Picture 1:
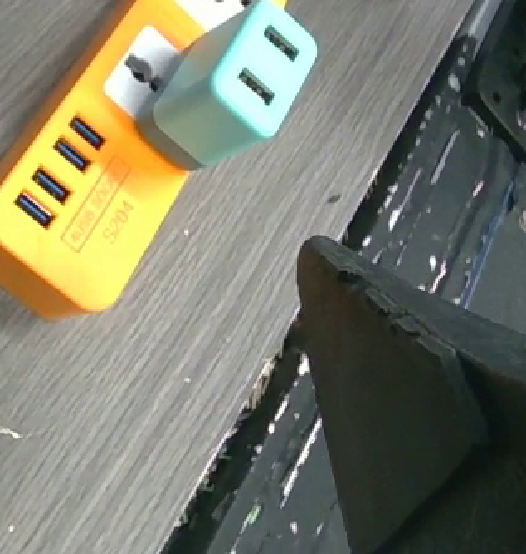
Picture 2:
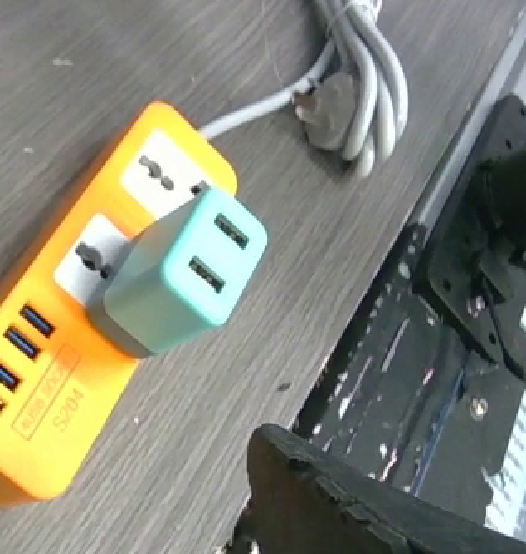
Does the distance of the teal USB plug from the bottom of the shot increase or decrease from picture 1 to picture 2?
decrease
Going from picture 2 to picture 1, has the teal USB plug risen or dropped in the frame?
risen
